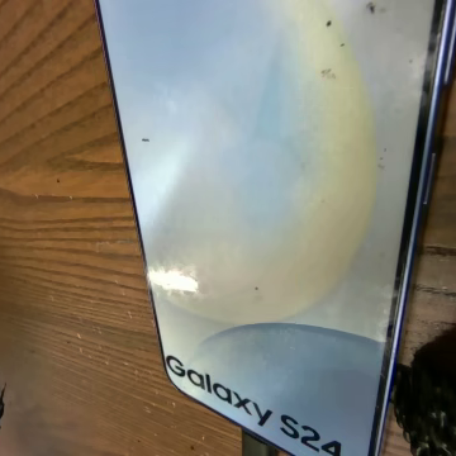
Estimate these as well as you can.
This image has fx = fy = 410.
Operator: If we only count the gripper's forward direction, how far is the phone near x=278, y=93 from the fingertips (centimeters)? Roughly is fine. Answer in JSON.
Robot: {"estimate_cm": 1}
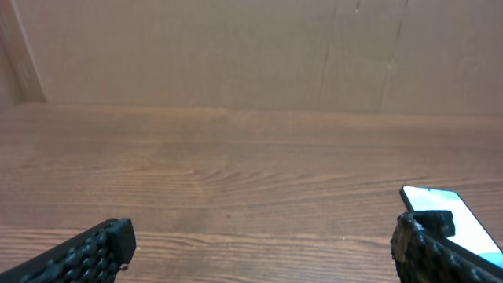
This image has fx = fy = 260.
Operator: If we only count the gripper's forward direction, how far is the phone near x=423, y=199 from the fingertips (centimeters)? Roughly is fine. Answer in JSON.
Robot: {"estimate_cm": 21}
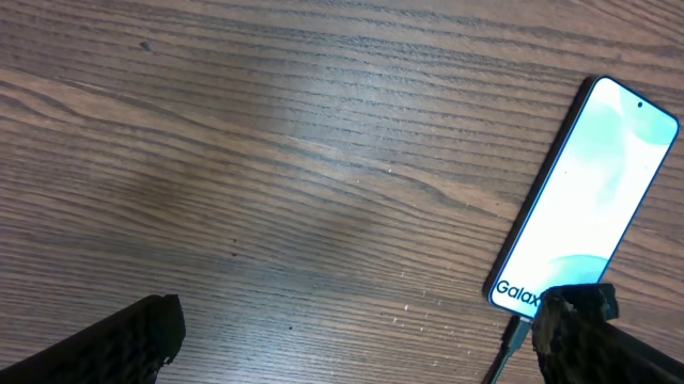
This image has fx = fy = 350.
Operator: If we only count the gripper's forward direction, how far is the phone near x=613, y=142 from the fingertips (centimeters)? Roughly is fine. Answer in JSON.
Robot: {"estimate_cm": 14}
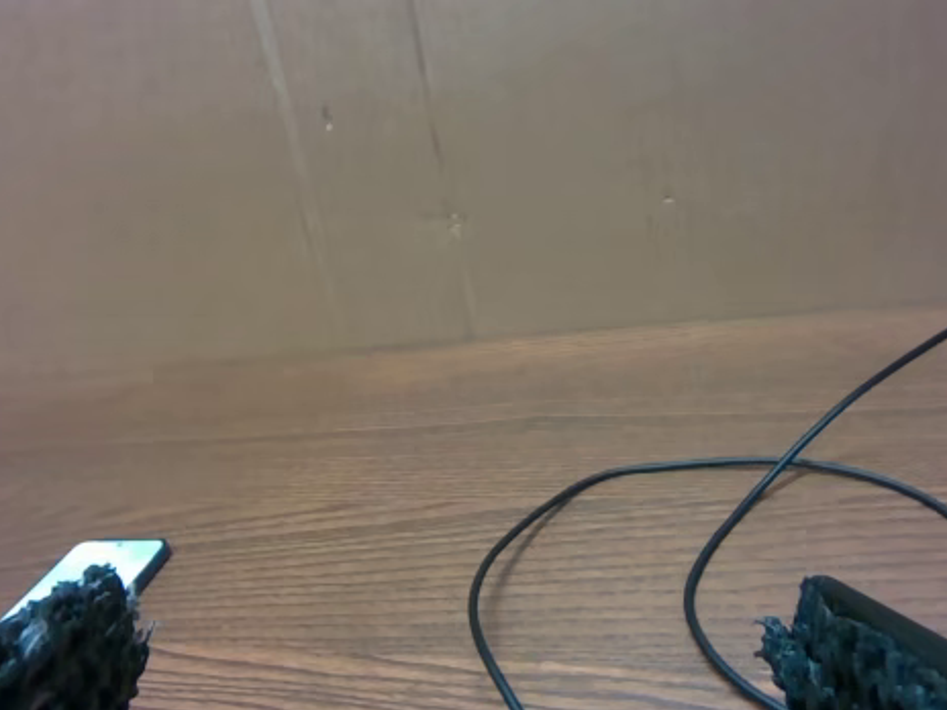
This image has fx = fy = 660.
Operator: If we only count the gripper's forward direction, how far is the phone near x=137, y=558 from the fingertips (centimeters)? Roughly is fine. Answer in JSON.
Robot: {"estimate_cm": 26}
